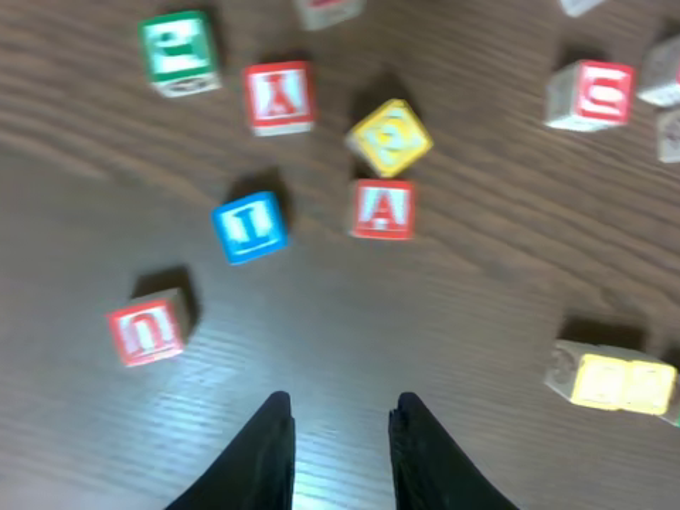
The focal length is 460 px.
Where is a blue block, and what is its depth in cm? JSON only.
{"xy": [248, 228], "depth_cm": 23.3}
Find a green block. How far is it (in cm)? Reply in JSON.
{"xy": [182, 50], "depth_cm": 22.0}
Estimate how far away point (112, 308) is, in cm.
26.0
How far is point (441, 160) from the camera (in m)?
0.270
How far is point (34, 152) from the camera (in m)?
0.247
